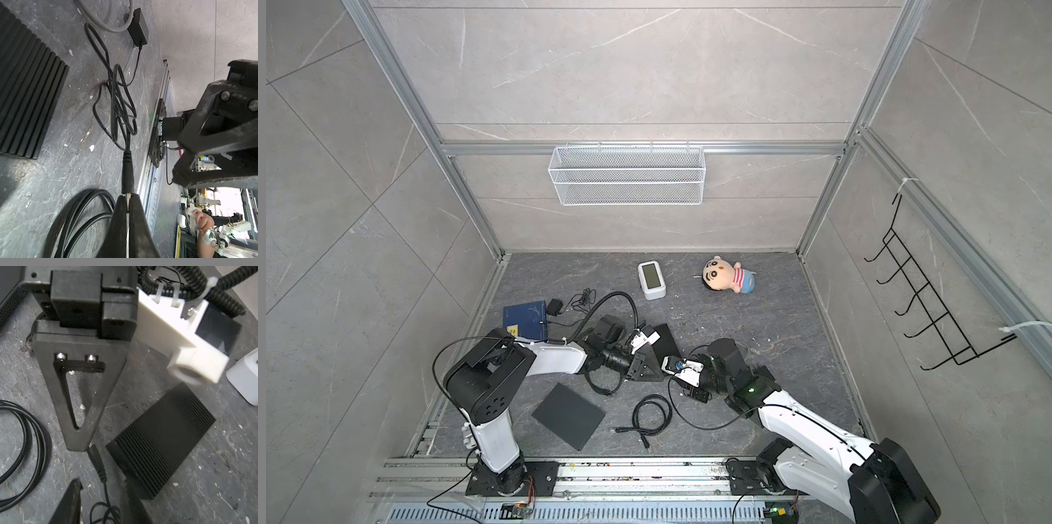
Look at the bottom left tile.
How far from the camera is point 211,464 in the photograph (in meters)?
0.257

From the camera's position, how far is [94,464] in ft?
0.582

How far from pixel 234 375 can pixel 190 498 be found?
0.714 ft

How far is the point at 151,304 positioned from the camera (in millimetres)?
117

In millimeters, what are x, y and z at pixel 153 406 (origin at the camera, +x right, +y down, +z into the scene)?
(29, 14, 225)

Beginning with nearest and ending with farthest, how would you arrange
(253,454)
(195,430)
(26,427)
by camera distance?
1. (26,427)
2. (195,430)
3. (253,454)

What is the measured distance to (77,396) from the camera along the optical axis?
0.712ft

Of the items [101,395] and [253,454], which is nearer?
[101,395]

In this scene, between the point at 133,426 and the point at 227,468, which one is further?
the point at 227,468

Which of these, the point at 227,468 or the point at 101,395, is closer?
the point at 101,395

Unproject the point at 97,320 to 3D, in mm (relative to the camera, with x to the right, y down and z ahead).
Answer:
(-20, -44, 106)

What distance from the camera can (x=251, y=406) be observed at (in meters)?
0.343

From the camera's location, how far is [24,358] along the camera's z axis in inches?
8.15

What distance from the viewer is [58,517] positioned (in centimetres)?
6.5

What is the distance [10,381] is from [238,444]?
334 mm

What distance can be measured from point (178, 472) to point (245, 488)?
4.06 inches

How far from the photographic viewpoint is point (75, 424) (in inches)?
5.00

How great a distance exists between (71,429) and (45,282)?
0.089 metres

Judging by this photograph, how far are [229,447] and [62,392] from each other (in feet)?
0.867

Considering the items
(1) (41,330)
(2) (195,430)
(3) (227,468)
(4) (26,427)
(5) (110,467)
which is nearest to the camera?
(1) (41,330)

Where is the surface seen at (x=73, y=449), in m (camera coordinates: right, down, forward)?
(-0.042, 0.038, 0.124)

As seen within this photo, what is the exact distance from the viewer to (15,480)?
15.6 cm

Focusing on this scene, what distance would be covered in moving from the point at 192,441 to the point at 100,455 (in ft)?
0.377
